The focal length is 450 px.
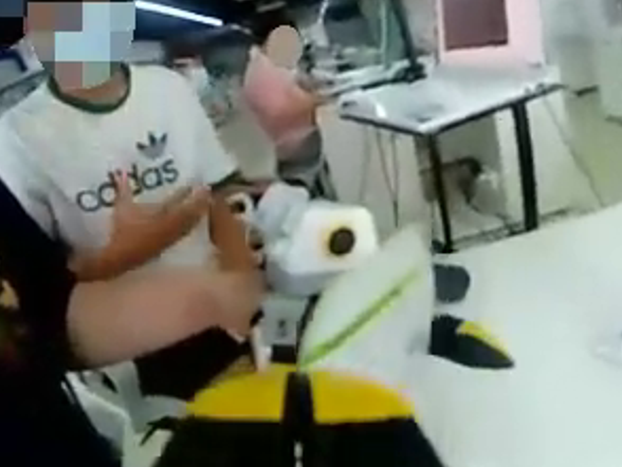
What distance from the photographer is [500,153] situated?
6.150ft

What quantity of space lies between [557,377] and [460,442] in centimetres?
10.5

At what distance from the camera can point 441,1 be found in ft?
2.547

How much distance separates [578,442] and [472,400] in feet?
0.337

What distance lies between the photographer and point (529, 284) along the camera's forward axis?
46.1 cm

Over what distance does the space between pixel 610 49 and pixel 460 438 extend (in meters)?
3.684

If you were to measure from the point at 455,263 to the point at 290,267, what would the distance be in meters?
0.315

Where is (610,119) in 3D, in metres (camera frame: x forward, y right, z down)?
(3.025, 2.532, -0.872)

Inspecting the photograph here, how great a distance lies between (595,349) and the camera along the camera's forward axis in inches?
13.23

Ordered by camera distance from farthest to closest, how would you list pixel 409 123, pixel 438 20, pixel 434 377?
pixel 438 20 → pixel 409 123 → pixel 434 377

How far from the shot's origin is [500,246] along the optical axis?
55.2cm

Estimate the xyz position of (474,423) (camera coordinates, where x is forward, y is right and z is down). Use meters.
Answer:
(0.316, 0.131, 0.155)

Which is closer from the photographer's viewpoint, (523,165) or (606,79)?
(523,165)

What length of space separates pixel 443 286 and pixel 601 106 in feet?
12.419

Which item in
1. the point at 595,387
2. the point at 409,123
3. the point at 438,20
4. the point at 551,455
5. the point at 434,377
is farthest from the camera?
the point at 438,20

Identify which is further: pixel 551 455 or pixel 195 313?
pixel 195 313

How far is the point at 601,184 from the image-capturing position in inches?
83.10

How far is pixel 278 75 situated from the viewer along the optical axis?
2.219m

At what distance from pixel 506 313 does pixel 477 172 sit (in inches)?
70.63

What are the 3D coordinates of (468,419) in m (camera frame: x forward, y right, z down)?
(0.322, 0.127, 0.153)

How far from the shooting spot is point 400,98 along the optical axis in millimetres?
760

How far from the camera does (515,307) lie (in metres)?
0.433

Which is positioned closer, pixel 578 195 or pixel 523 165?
pixel 523 165
